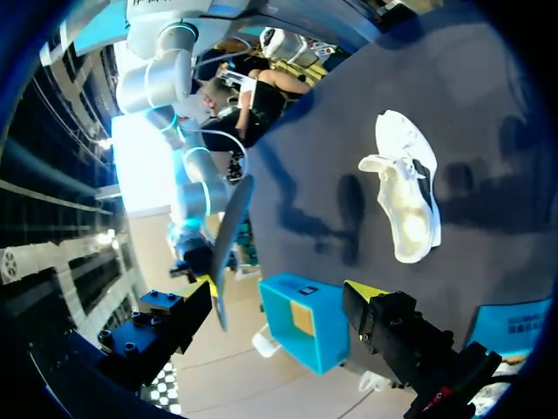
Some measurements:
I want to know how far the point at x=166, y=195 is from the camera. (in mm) 1771 millimetres
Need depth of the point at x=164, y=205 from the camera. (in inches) 71.8 inches
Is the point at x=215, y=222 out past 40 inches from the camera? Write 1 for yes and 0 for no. 1
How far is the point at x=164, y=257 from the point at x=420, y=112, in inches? 102.1 inches
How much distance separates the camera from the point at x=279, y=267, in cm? 86.8 centimetres
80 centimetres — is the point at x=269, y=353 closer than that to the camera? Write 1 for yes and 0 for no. 0
